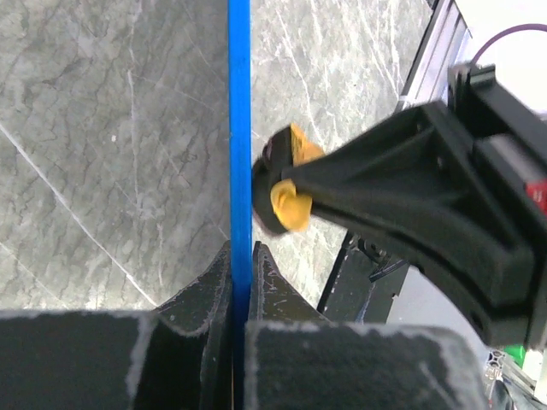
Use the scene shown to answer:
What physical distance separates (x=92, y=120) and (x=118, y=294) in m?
0.12

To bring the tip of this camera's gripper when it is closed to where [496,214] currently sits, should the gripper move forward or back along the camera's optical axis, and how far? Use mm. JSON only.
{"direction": "back", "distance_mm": 29}

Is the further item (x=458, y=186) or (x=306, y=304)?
(x=458, y=186)

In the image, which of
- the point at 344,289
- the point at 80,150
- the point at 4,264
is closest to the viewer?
the point at 4,264

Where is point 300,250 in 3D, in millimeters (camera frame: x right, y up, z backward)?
(26, -44, -359)

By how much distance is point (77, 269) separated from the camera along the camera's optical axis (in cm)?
23.1

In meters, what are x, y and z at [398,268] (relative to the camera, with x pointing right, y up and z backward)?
(0.156, -0.079, -0.461)

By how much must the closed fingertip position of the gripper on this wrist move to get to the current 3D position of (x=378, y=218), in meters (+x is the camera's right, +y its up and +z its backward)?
(0.054, 0.013, -0.011)

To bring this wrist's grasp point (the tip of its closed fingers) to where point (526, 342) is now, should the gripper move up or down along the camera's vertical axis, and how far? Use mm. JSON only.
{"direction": "down", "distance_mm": 30}

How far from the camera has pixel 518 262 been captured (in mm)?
108

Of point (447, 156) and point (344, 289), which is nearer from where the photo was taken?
point (447, 156)

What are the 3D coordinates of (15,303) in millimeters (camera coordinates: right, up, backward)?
(-151, -58, -210)

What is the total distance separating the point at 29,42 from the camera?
0.21 m

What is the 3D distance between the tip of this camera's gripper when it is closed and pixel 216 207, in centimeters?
15.1

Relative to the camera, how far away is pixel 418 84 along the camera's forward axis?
0.48m

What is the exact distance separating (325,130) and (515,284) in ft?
0.91

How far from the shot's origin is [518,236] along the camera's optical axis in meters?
0.11

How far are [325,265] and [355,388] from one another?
0.36 metres

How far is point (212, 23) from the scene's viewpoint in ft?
0.93

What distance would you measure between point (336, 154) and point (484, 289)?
95 mm

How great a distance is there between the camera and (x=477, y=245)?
0.12 metres

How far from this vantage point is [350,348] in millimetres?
33

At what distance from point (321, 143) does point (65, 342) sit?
35.2 centimetres

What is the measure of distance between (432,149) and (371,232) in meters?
0.05

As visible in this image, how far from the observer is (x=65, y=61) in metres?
0.22

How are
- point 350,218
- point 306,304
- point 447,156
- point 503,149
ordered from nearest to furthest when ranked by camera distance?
point 306,304, point 503,149, point 447,156, point 350,218
